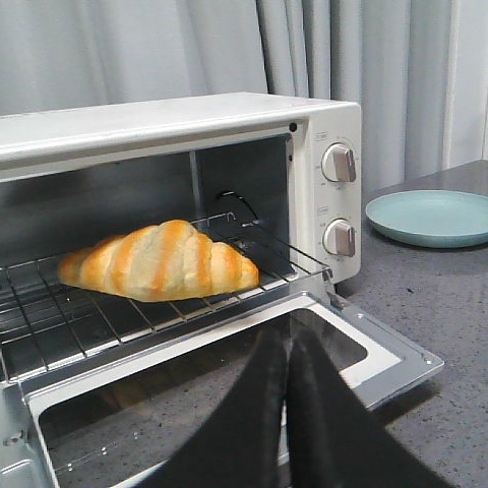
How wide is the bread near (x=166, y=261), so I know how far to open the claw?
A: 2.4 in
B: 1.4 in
A
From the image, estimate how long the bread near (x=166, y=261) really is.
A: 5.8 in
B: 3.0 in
A
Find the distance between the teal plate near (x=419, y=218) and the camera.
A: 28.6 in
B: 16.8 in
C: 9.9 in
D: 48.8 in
A
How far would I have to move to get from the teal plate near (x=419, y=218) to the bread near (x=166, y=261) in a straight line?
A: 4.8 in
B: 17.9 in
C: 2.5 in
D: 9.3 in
B
